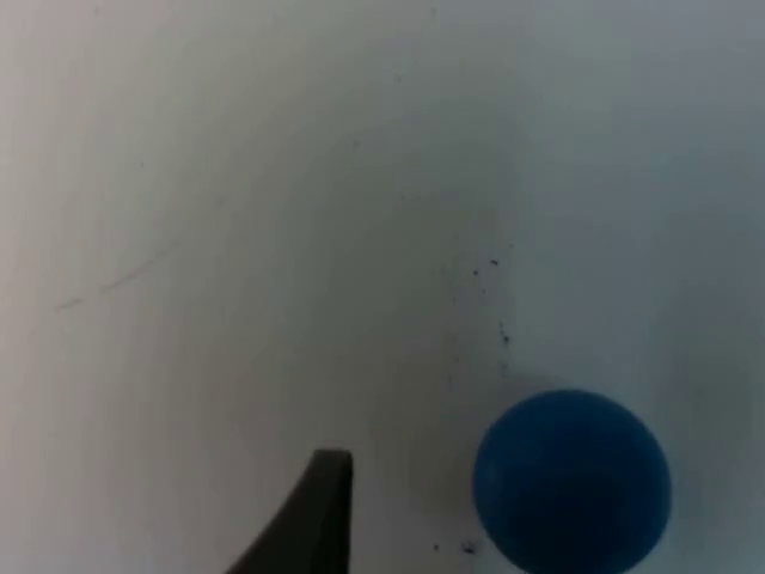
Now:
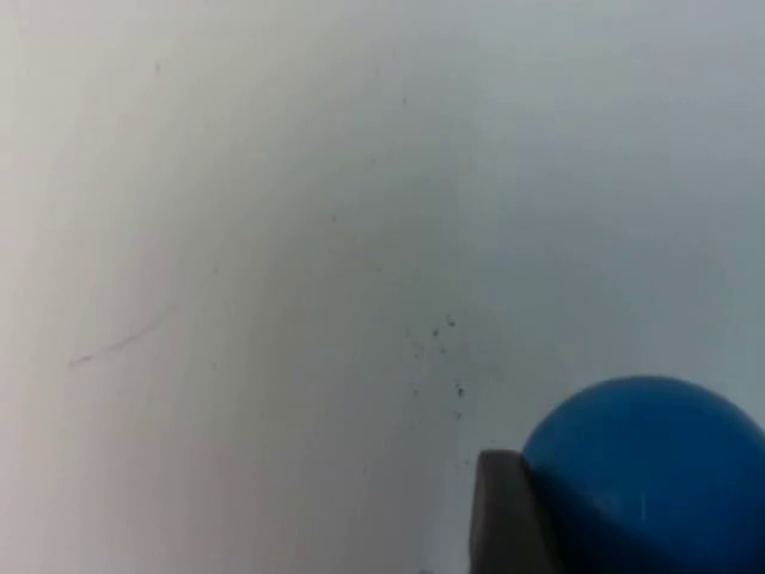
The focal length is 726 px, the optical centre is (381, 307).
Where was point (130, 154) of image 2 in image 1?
[110, 64]
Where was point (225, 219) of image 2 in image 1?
[222, 140]
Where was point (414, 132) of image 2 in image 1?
[443, 31]
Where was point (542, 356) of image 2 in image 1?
[593, 298]
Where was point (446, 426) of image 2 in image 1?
[480, 378]
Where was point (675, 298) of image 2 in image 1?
[753, 227]
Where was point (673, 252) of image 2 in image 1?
[751, 173]
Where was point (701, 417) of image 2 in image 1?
moved
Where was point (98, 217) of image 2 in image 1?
[76, 138]
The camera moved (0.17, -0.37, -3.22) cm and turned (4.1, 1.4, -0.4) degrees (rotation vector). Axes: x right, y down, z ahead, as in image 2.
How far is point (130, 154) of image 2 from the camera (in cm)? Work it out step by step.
In image 1: (110, 64)
Lens distortion: small
With the camera's turn undone = (110, 64) rotated by (-4.1, -1.4, 0.4) degrees = (97, 117)
Disparity in y = 117 - 154 = -37 px
Pixels from centre = 117 - 307 = -190 px
Depth = (focal length * move down - pixels from centre * move ahead) / disparity = (726 * (-0.37) - (-190) * (-3.22)) / (-37) = (-268.62 - 611.8) / (-37) = -880.42 / (-37) = 23.8 cm
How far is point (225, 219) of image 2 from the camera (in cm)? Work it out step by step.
In image 1: (222, 140)
Lens distortion: small
With the camera's turn undone = (222, 140) rotated by (-4.1, -1.4, 0.4) degrees = (207, 192)
Disparity in y = 192 - 219 = -27 px
Pixels from centre = 192 - 307 = -115 px
Depth = (focal length * move down - pixels from centre * move ahead) / disparity = (726 * (-0.37) - (-115) * (-3.22)) / (-27) = (-268.62 - 370.3) / (-27) = -638.92 / (-27) = 23.7 cm
